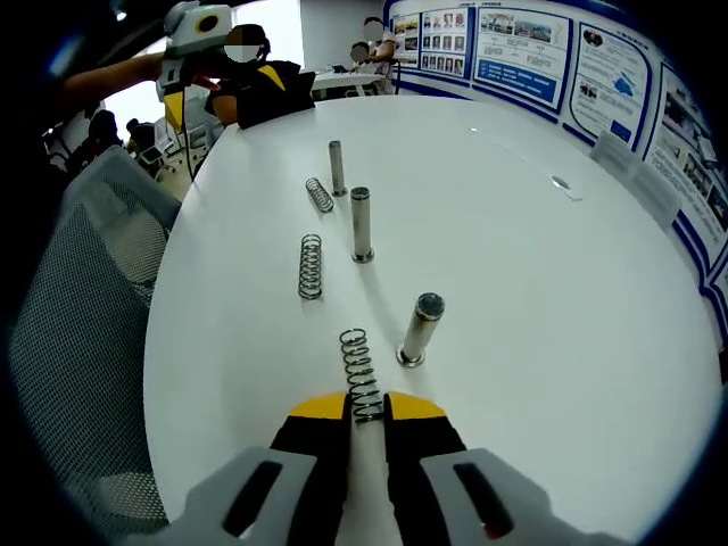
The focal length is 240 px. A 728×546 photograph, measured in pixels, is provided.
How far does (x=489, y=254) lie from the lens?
186mm

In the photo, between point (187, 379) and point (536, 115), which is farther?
point (536, 115)

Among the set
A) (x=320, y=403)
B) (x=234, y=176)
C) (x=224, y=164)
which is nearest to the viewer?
(x=320, y=403)

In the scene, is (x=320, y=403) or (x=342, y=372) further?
(x=342, y=372)

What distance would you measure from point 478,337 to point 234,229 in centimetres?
23.5

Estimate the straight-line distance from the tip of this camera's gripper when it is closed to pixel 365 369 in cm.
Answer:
1.4

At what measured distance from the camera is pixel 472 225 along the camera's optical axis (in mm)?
208

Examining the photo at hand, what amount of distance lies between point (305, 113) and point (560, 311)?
27.07 inches

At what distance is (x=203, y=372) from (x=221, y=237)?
0.452 feet

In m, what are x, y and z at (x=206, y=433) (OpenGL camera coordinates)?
(-0.100, -0.094, -0.100)

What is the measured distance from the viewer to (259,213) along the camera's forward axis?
226mm

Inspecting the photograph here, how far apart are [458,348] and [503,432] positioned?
0.062 metres

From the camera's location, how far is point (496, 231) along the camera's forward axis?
0.204m

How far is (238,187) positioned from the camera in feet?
0.876

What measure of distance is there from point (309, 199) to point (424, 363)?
0.635ft

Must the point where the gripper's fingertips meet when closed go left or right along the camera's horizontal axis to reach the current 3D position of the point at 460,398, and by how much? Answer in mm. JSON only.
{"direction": "right", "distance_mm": 48}

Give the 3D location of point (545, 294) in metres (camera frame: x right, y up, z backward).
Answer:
(0.147, -0.011, -0.160)

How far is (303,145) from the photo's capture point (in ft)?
1.130

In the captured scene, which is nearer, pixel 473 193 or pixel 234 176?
pixel 473 193

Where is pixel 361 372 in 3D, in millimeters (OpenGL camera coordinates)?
(-4, -52, -130)

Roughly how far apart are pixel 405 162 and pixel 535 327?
9.97 inches

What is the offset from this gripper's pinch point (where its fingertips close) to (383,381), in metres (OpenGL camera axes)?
(0.005, 0.005, -0.001)

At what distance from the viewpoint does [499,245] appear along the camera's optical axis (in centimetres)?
19.3

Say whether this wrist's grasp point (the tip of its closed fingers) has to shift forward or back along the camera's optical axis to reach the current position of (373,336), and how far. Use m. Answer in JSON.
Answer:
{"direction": "forward", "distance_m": 0.019}

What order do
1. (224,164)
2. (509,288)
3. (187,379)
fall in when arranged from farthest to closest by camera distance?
(224,164)
(509,288)
(187,379)

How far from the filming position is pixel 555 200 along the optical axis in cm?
25.4

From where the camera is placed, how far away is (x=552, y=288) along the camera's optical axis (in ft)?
0.535
